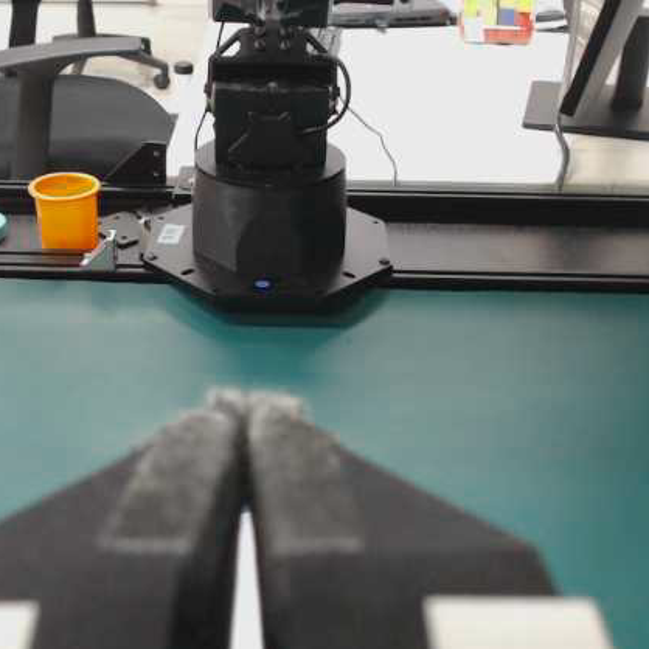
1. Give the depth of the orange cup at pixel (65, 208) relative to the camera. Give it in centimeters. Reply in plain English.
Relative to the camera, the orange cup at pixel (65, 208) sits at a depth of 86.5 cm.
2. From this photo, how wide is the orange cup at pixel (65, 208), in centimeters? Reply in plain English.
Side to side, the width of the orange cup at pixel (65, 208) is about 5.3 cm.
